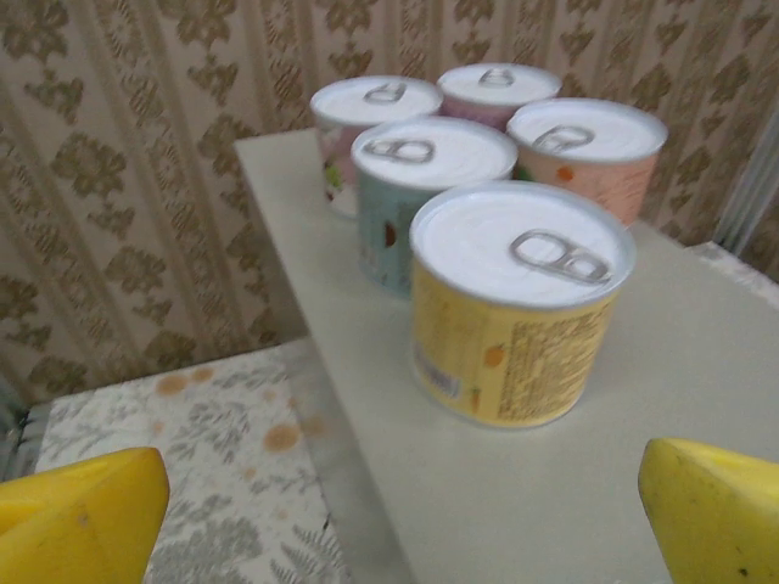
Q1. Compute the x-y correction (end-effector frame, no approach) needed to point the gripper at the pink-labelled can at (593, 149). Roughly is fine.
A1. right: 9 centimetres, up: 4 centimetres

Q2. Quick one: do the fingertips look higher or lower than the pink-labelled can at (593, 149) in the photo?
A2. lower

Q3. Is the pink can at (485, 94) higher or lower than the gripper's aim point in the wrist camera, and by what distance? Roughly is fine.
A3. up: 6 centimetres

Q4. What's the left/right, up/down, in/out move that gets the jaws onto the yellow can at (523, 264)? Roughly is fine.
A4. right: 4 centimetres, up: 1 centimetre, forward: 7 centimetres

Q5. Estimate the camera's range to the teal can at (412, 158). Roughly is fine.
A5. 22 centimetres

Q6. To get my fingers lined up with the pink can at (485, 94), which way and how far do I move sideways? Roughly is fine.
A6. right: 5 centimetres

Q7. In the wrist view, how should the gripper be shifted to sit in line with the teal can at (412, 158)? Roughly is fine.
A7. right: 1 centimetre, up: 3 centimetres

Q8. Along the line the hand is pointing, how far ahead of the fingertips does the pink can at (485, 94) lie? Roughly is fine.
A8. 23 centimetres

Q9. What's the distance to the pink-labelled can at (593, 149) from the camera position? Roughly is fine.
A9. 22 centimetres

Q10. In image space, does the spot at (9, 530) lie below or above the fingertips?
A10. below

